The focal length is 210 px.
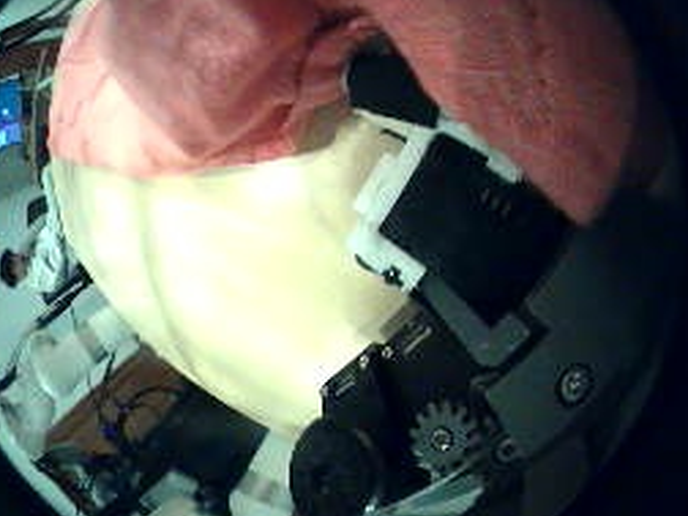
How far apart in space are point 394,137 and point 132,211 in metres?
0.20

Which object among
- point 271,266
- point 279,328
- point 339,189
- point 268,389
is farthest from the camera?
point 268,389

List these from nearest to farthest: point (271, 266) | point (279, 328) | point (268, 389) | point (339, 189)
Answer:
1. point (339, 189)
2. point (271, 266)
3. point (279, 328)
4. point (268, 389)

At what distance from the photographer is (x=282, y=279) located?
0.10m

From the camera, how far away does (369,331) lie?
10.7 centimetres

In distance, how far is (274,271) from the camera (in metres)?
0.10

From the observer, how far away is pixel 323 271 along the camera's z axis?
3.70 inches

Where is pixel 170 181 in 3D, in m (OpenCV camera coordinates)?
(-0.101, -0.043, 0.088)

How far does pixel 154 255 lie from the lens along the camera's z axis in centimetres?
12.7

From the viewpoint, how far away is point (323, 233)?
0.278 ft

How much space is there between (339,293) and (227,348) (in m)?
0.13

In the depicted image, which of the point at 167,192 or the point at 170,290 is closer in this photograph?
the point at 167,192

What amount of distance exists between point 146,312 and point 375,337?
0.961 feet

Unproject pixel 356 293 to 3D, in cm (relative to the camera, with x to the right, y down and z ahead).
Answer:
(0.6, 1.6, 9.6)

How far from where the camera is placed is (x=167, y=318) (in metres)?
0.17

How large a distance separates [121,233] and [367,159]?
0.24 metres

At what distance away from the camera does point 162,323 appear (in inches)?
7.43

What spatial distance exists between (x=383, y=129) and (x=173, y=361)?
420 mm

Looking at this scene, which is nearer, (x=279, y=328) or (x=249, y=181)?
(x=249, y=181)

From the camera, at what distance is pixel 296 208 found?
0.08m

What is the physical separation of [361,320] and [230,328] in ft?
0.34

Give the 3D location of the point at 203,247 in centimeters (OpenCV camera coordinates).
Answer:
(-8.4, -0.4, 10.6)

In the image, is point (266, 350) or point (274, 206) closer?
point (274, 206)
